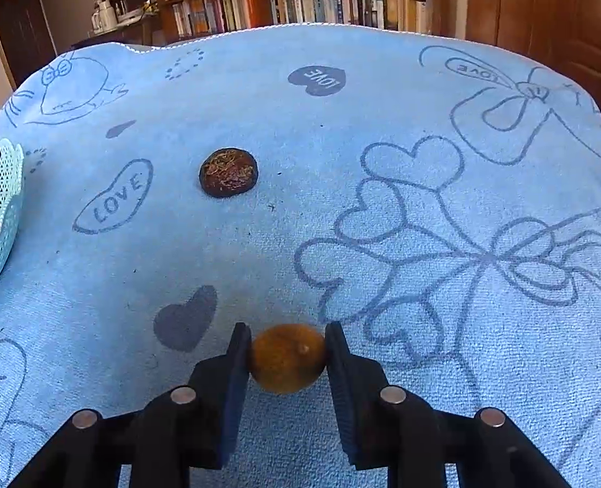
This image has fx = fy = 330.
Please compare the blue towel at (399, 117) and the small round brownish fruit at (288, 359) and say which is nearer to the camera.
the small round brownish fruit
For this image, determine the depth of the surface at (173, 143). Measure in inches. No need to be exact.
about 10 inches
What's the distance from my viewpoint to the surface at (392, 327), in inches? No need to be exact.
about 6 inches
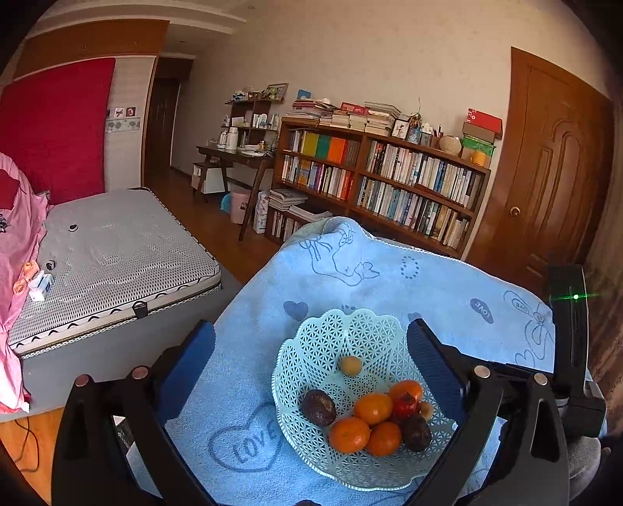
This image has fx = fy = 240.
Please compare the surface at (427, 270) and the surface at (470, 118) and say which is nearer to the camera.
the surface at (427, 270)
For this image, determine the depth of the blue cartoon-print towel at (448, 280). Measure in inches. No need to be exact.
about 20 inches
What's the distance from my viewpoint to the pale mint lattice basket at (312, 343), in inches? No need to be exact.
about 10 inches
